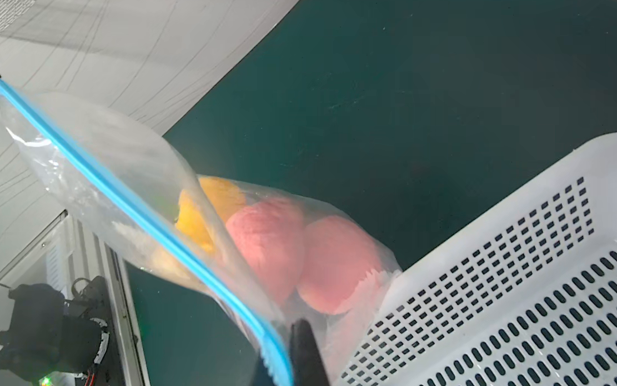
How far does the surface at x=261, y=39 lie from the point of view of this shot? Use a full sentence. -> In camera coordinates, the surface at x=261, y=39 has a depth of 73.0cm.
Check: the surface at x=472, y=377 nearer than 80cm to camera? True or false? -> True
What's the depth to the surface at x=551, y=237? Tell me briefly. -> From the lens, the surface at x=551, y=237 is about 34.2cm away.
Please verify whether the lens is less than 20cm from the surface at x=550, y=271. True or false? -> False
In this picture, how far from the camera is the surface at x=48, y=258? Use a full sentence. -> Judging by eye, the surface at x=48, y=258 is 69.5cm from the camera.
